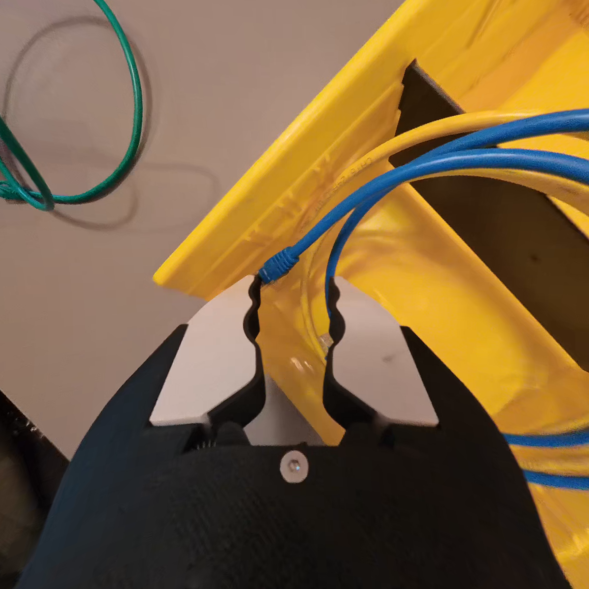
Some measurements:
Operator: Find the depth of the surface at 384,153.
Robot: 10.7 centimetres
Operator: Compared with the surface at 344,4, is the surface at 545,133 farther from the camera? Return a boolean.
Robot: false
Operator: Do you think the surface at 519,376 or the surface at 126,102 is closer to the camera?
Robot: the surface at 519,376
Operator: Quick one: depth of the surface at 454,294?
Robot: 17.3 centimetres
